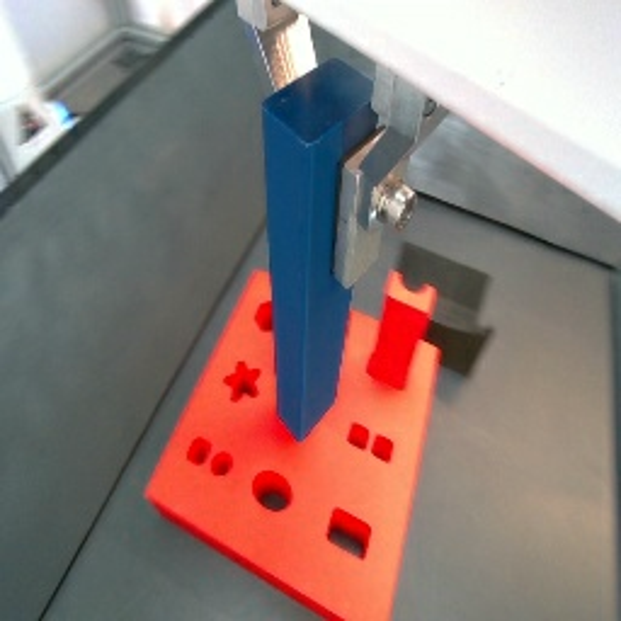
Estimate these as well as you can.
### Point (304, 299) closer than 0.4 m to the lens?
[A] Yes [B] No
A

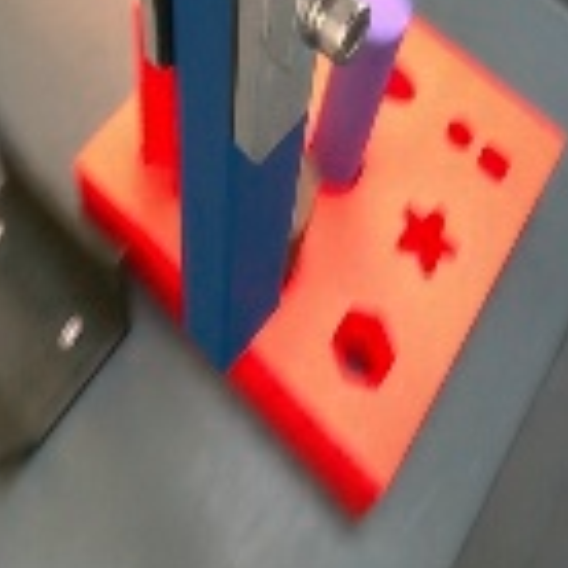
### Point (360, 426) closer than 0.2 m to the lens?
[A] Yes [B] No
B

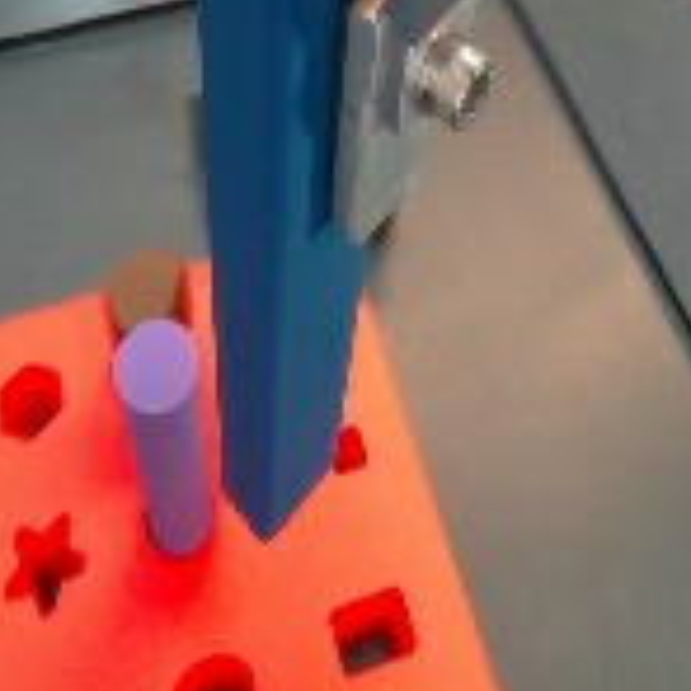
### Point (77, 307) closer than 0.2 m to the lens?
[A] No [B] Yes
A

